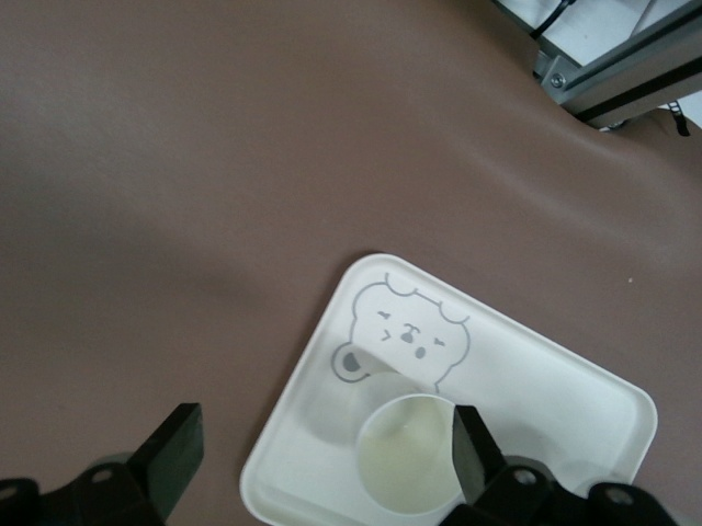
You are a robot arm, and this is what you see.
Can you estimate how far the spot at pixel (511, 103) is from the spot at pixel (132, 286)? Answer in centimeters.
32.8 centimeters
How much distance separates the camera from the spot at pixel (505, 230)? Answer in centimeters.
35.0 centimeters
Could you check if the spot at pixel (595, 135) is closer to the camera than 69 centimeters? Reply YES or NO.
YES
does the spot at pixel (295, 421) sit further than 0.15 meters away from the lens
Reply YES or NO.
YES
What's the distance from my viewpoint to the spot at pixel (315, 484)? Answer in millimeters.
325 millimeters
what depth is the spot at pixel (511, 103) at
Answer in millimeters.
348 millimeters
